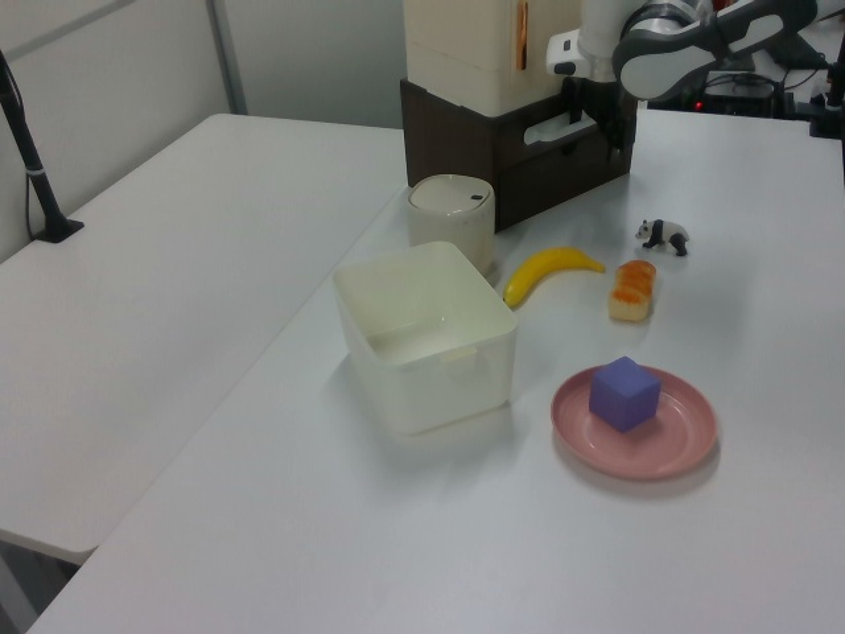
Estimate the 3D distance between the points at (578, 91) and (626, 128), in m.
0.094
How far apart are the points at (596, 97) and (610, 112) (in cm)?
4.4
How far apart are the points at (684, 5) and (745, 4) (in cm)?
11.9
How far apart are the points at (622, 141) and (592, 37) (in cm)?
19.2
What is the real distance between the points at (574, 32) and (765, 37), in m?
0.323
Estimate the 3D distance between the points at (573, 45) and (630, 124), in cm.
15.8
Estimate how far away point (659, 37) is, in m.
1.025
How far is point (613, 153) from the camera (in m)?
1.326
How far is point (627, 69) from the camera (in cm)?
105.3
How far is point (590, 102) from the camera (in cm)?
124.7
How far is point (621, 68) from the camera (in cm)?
106.3
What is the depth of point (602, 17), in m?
1.106
